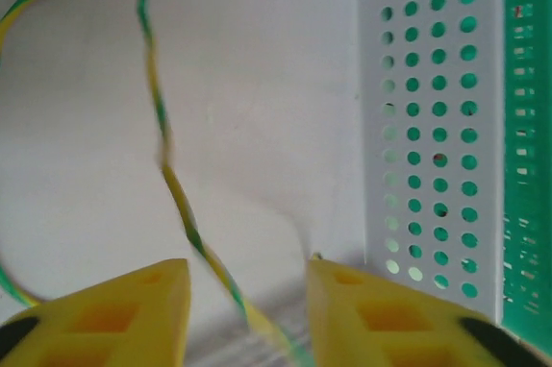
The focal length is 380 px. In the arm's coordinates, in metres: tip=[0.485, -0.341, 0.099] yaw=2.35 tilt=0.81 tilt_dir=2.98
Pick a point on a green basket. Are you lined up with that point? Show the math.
Green basket: pixel (527, 302)
Where the gripper would land, going straight down: (120, 218)
Offset right in the image ≈ 0.197 m
Offset up in the image ≈ -0.060 m
Image right, in the arm's axes = (cos(yaw), sin(yaw)) = (cos(2.35), sin(2.35)) = (-0.703, 0.711)
Image up, in the arm's axes = (-sin(yaw), cos(yaw)) = (-0.711, -0.703)
Move = offset right × image right + offset up × image up = 0.197 × (-0.703, 0.711) + (-0.060) × (-0.711, -0.703) = (-0.096, 0.182) m
Target = tip + move = (0.485, -0.341) + (-0.096, 0.182) = (0.389, -0.159) m
Length of the move = √((-0.096)² + 0.182²) = 0.206 m
Lined up (within 0.02 m)? 0.206 ≥ 0.02, so no
